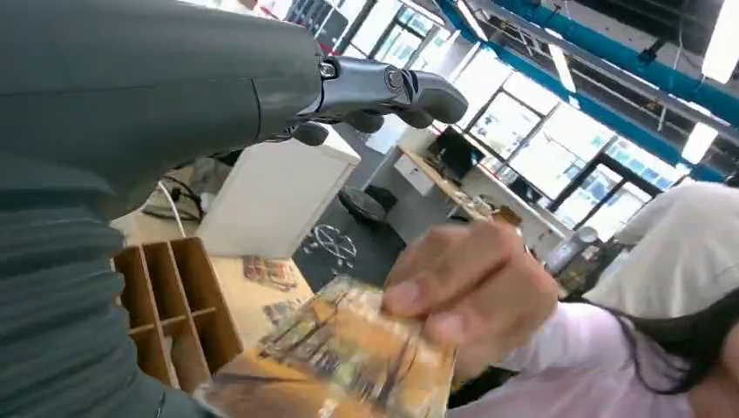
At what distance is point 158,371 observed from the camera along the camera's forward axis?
29.9 cm

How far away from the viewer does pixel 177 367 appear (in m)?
0.32

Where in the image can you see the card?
(340, 361)

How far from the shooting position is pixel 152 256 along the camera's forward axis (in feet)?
1.23
